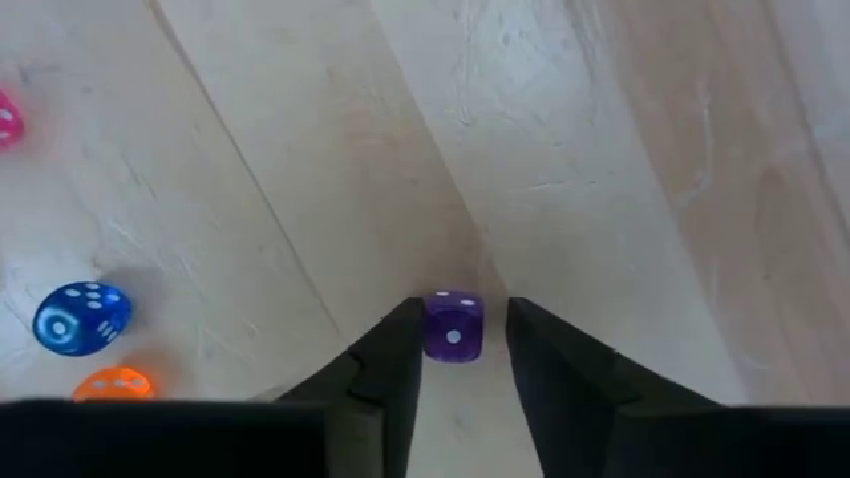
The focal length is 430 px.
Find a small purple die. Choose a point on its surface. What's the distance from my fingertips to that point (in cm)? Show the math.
Where the fingertips would meet: pixel (467, 313), depth ≈ 10.9 cm
Small purple die: pixel (453, 325), depth ≈ 10.2 cm
Forward = object depth - fingertip depth = 10.2 - 10.9 = -0.7 cm
Right of the fingertips ≈ -0.4 cm
Down from the fingertips ≈ 0.2 cm
Straight-line distance = √(forward² + right² + down²) = √((-0.7)² + (-0.4)² + 0.2²) = 0.8 cm
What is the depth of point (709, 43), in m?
0.096
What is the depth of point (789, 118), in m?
0.098
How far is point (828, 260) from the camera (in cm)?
10.3
